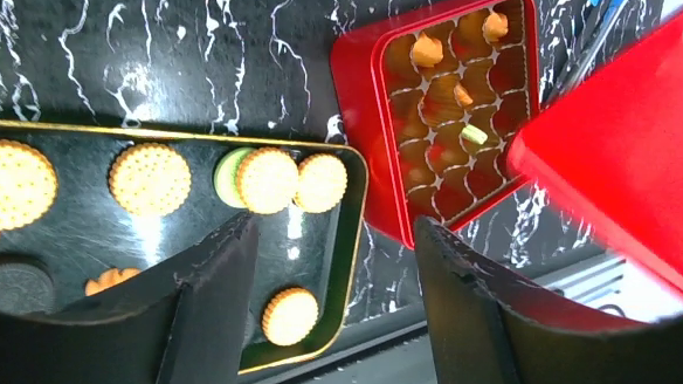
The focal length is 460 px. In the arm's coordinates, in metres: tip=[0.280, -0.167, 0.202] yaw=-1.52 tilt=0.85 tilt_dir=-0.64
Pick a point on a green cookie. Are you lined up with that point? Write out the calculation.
Green cookie: pixel (223, 179)
Where the gripper would land, going straight down: (179, 133)
Offset right in the image ~ 0.029 m
Offset up in the image ~ -0.037 m
Image right, in the arm's axes = (cos(yaw), sin(yaw)) = (cos(-1.52), sin(-1.52)) = (0.051, -0.999)
Image up, in the arm's axes = (-sin(yaw), cos(yaw)) = (0.999, 0.051)
Move = offset right * image right + offset up * image up = 0.029 * (0.051, -0.999) + (-0.037) * (0.999, 0.051) = (-0.035, -0.031) m
Target = tip + move = (0.280, -0.167) + (-0.035, -0.031) = (0.245, -0.198) m
Distance to move = sqrt((-0.035)**2 + (-0.031)**2) = 0.047 m
Lined up (within 0.02 m)? 0.047 >= 0.02, so no
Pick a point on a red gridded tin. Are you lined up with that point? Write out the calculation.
Red gridded tin: pixel (404, 117)
Where the gripper would land, going straight down: (179, 133)
Offset right in the image ~ 0.172 m
Offset up in the image ~ -0.001 m
Image right, in the arm's axes = (cos(yaw), sin(yaw)) = (cos(-1.52), sin(-1.52)) = (0.051, -0.999)
Image up, in the arm's axes = (-sin(yaw), cos(yaw)) = (0.999, 0.051)
Move = offset right * image right + offset up * image up = 0.172 * (0.051, -0.999) + (-0.001) * (0.999, 0.051) = (0.008, -0.172) m
Target = tip + move = (0.280, -0.167) + (0.008, -0.172) = (0.288, -0.339) m
Distance to move = sqrt(0.008**2 + (-0.172)**2) = 0.172 m
Lined up (within 0.02 m)? 0.172 >= 0.02, so no
